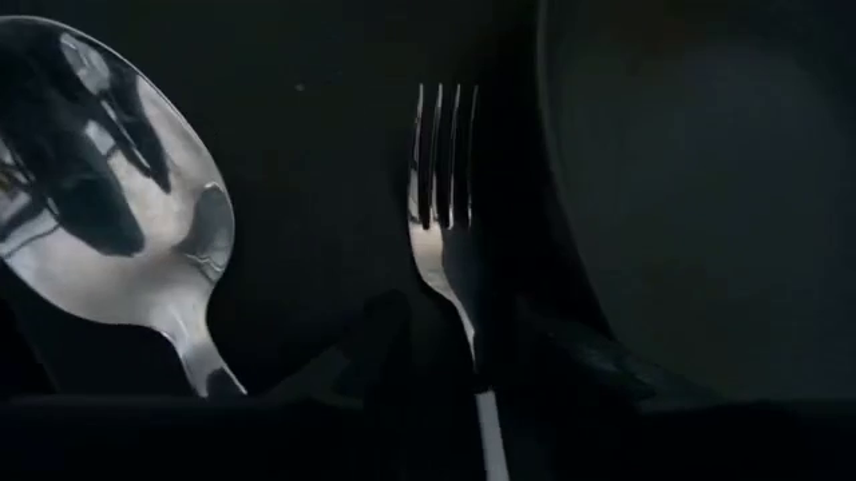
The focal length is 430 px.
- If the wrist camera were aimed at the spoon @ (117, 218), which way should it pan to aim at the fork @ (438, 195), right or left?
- right
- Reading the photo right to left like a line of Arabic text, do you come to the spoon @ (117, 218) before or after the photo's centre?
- after
